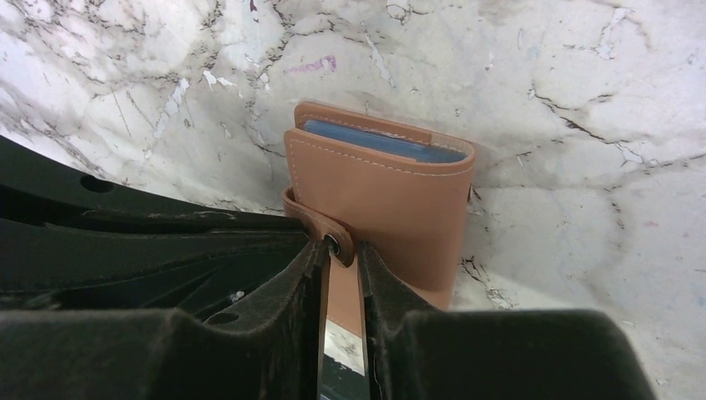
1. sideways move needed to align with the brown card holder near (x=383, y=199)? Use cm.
1.5 centimeters right, more or less.
